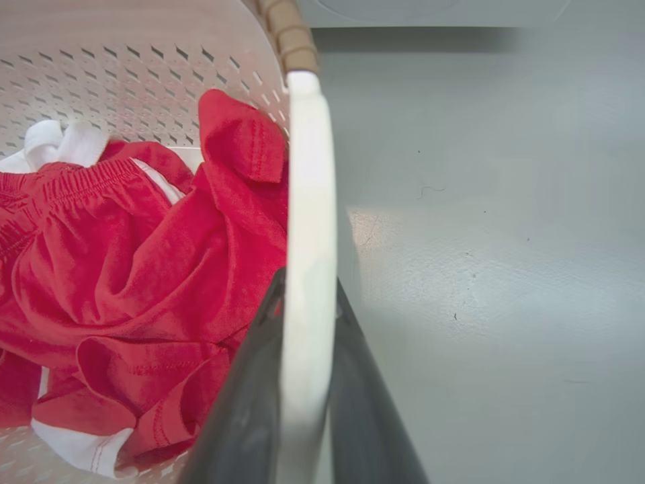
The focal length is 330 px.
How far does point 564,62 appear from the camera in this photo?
0.23 m

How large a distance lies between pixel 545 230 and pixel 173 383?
241 mm

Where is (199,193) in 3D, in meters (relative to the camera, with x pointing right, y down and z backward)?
(-0.071, -0.028, -0.194)

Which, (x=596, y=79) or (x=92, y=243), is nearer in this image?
(x=92, y=243)

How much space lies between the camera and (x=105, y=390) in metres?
0.17

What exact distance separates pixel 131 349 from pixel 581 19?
34.7 centimetres

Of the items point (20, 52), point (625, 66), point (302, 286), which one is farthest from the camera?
point (625, 66)

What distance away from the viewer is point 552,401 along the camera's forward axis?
198 mm

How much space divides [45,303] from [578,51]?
14.41 inches

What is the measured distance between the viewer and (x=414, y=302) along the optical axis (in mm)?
217

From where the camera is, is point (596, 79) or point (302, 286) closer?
point (302, 286)

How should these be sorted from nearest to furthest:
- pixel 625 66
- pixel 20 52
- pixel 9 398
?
pixel 20 52 → pixel 9 398 → pixel 625 66

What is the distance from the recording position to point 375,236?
22.4 cm

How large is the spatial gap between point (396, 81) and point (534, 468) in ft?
0.88

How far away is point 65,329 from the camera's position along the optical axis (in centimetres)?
16.9

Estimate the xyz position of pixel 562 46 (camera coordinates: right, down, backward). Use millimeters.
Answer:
(160, -131, -227)

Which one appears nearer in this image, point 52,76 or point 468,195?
point 52,76

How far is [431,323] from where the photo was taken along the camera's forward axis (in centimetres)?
21.4

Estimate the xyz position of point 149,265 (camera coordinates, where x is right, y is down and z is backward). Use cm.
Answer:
(-8.8, 1.2, -16.6)

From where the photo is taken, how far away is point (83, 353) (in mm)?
164

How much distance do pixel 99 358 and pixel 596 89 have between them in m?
0.34

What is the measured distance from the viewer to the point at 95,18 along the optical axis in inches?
5.50

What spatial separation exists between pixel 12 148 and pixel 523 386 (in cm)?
37.8
